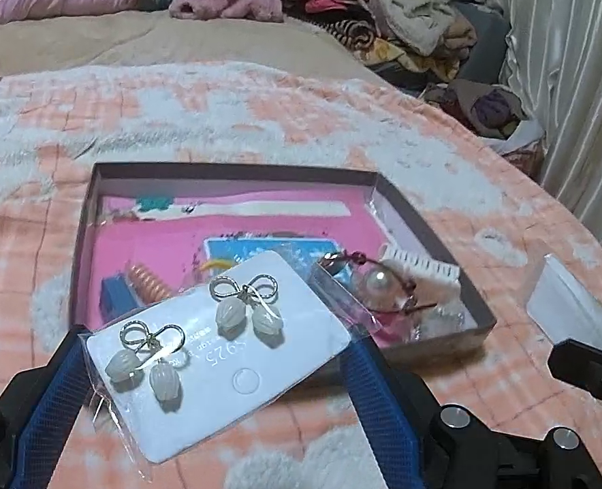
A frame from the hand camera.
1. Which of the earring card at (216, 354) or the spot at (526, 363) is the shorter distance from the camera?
the earring card at (216, 354)
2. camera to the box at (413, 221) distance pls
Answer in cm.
roughly 41.7 centimeters
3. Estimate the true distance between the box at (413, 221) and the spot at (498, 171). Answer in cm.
roughly 35.1 centimeters
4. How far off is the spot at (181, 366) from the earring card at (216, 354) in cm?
roughly 1.0 centimeters
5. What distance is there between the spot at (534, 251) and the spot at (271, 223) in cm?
roughly 34.4 centimeters
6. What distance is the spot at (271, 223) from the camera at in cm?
roughly 40.2 centimeters
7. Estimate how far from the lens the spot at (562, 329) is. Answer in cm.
roughly 15.3 centimeters
